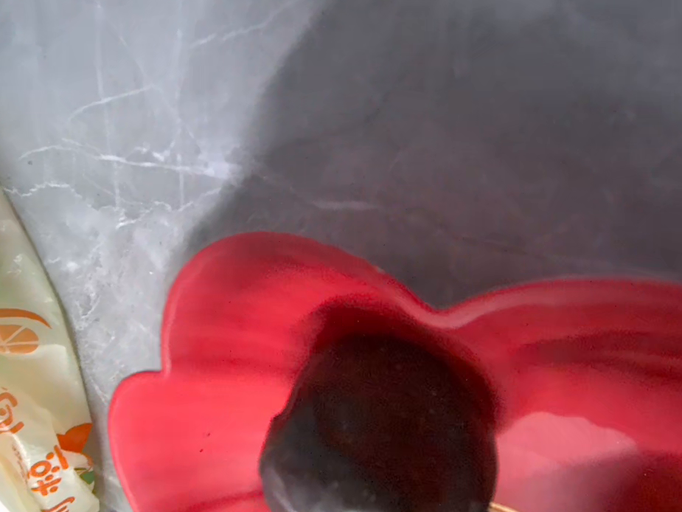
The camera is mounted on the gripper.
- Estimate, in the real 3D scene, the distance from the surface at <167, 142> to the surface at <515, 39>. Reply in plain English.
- The surface at <167, 142> and the surface at <515, 39> are 11.9 centimetres apart.
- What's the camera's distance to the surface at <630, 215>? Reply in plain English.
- The distance between the lens and the surface at <630, 215> is 11.3 centimetres.
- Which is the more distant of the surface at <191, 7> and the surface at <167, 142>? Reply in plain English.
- From the camera's viewpoint, the farther of the surface at <191, 7> and the surface at <167, 142> is the surface at <167, 142>.
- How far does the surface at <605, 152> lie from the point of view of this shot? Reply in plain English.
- The surface at <605, 152> sits 11.1 centimetres from the camera.
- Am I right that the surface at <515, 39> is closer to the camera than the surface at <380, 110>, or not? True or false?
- true
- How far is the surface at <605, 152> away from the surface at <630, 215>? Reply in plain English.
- Straight-line distance, the surface at <605, 152> to the surface at <630, 215>: 1.4 centimetres.
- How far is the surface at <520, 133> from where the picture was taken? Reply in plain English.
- Measured from the camera, the surface at <520, 133> is 11.8 centimetres away.
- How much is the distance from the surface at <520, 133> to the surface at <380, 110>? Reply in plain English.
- The distance from the surface at <520, 133> to the surface at <380, 110> is 3.4 centimetres.
